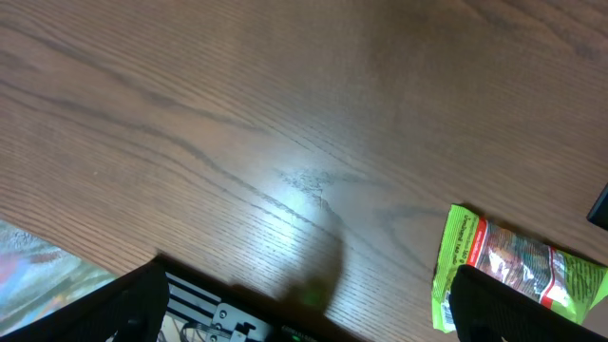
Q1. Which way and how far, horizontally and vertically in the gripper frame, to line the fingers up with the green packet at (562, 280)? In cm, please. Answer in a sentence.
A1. It's 24.4 cm to the right and 14.8 cm down in the gripper's frame.

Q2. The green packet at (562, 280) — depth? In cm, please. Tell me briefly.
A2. About 29.0 cm from the camera.

